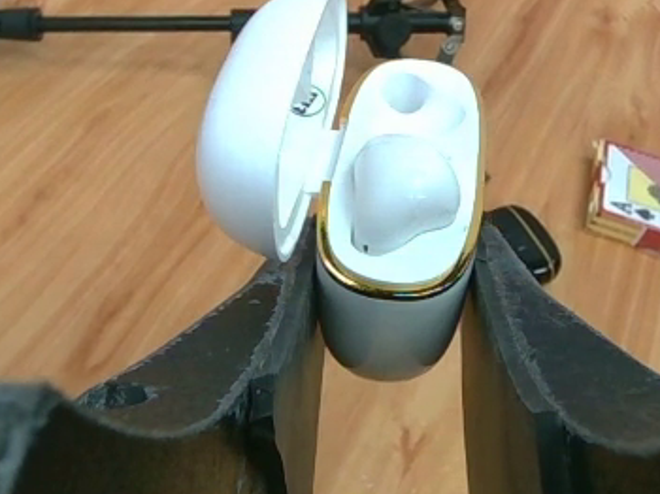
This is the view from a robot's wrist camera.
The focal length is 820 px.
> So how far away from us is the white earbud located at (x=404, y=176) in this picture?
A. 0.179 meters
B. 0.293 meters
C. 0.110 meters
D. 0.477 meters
C.
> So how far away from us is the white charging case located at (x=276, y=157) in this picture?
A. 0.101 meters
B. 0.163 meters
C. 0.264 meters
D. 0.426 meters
A.
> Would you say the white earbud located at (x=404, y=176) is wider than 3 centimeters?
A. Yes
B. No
B.
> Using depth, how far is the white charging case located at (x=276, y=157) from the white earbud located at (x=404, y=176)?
0.018 meters
